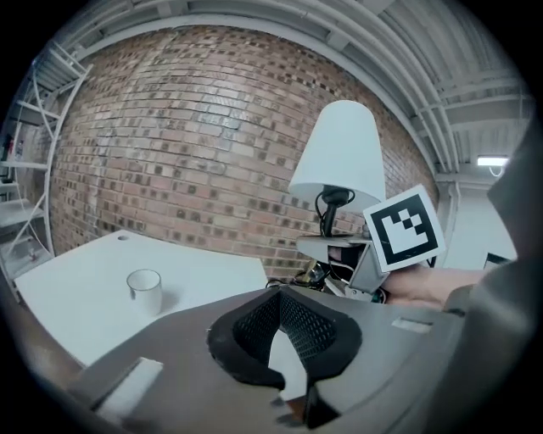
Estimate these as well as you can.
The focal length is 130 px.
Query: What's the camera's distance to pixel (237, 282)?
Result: 43.3 cm
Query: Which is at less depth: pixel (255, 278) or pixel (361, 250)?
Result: pixel (361, 250)
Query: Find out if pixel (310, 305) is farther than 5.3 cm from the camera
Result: yes
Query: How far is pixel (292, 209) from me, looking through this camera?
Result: 69.0 cm
